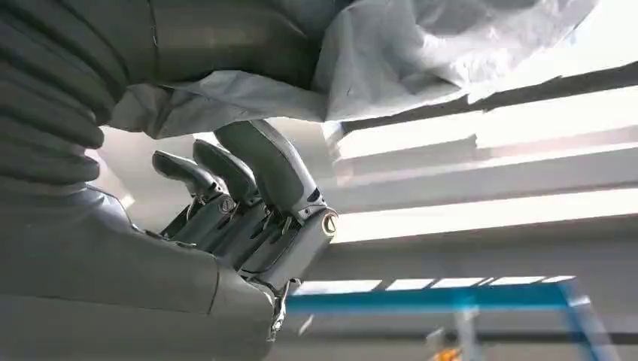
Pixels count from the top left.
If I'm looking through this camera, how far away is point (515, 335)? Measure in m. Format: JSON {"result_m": 1.84}
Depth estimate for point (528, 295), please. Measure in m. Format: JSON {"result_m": 1.50}
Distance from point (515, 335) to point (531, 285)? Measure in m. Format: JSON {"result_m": 0.56}
